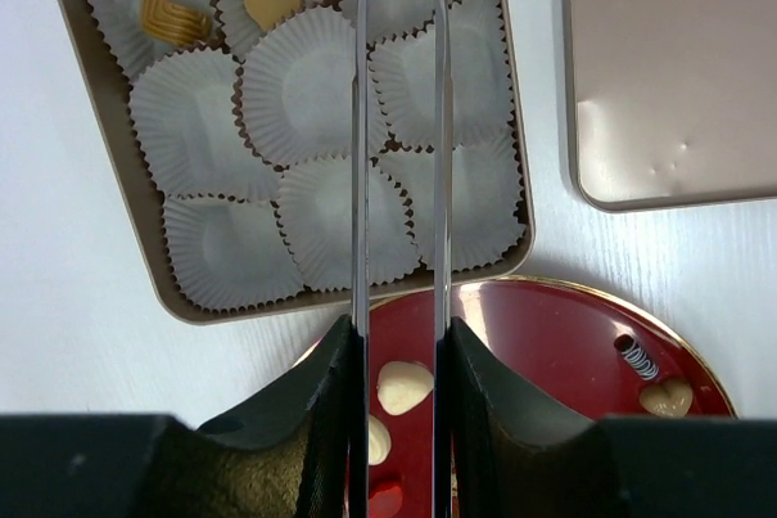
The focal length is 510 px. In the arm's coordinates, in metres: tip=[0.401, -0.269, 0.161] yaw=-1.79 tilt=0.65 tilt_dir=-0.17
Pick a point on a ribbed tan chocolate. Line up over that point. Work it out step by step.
Ribbed tan chocolate: at (176, 18)
Going straight down, the gripper lands at: (410, 253)
Error right in the image ≈ -0.111 m
Error up in the image ≈ 0.112 m
Image right, in the arm's axes = (cos(yaw), sin(yaw)) = (cos(-1.79), sin(-1.79)) = (-0.217, -0.976)
Image up, in the arm's axes = (-sin(yaw), cos(yaw)) = (0.976, -0.217)
Move = error right × image right + error up × image up = -0.111 × (-0.217, -0.976) + 0.112 × (0.976, -0.217) = (0.133, 0.084) m
Goal = tip + move = (0.401, -0.269) + (0.133, 0.084) = (0.534, -0.185) m
Length of the move = √(0.133² + 0.084²) = 0.157 m
Lined up already (within 0.02 m)? 0.157 ≥ 0.02, so no
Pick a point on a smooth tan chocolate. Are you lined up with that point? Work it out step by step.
Smooth tan chocolate: at (272, 1)
Going straight down, the gripper lands at: (410, 253)
Error right in the image ≈ -0.065 m
Error up in the image ≈ 0.119 m
Image right, in the arm's axes = (cos(yaw), sin(yaw)) = (cos(-1.79), sin(-1.79)) = (-0.217, -0.976)
Image up, in the arm's axes = (-sin(yaw), cos(yaw)) = (0.976, -0.217)
Move = error right × image right + error up × image up = -0.065 × (-0.217, -0.976) + 0.119 × (0.976, -0.217) = (0.130, 0.038) m
Goal = tip + move = (0.401, -0.269) + (0.130, 0.038) = (0.531, -0.231) m
Length of the move = √(0.130² + 0.038²) = 0.135 m
Lined up (within 0.02 m)? 0.135 ≥ 0.02, so no
